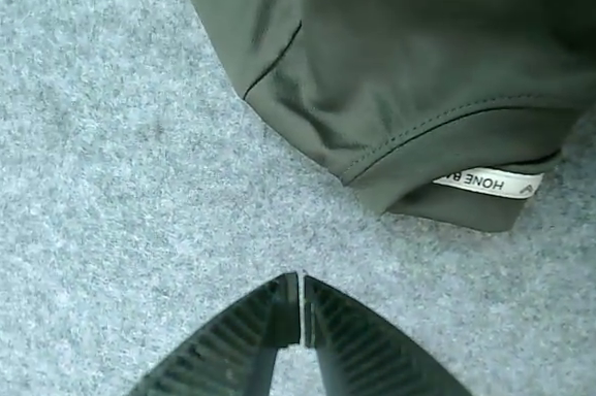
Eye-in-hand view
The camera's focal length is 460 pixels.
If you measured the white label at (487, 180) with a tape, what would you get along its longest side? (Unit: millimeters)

I'd say 33 mm.

